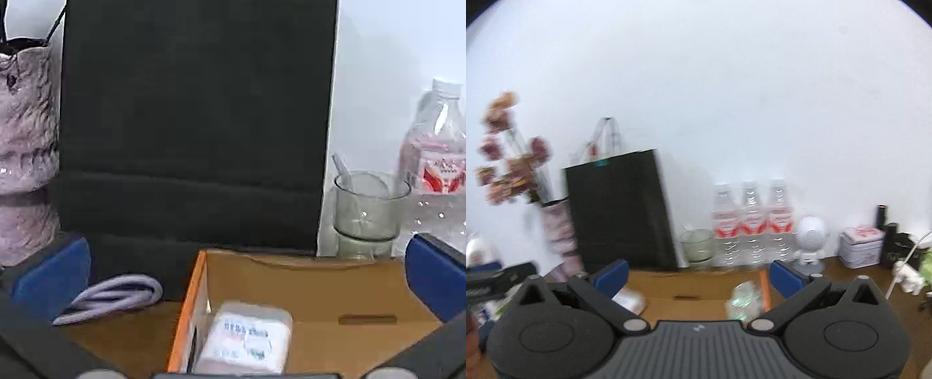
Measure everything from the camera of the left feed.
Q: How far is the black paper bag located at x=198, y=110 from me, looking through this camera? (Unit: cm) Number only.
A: 44.0
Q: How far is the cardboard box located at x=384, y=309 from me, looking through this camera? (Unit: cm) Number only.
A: 46.0
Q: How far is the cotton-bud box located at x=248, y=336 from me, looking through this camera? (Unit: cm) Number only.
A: 37.7
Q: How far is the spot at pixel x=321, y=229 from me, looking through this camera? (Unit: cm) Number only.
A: 58.4
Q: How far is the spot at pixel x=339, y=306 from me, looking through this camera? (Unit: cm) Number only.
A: 45.8
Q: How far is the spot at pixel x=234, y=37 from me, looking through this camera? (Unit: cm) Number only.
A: 42.0
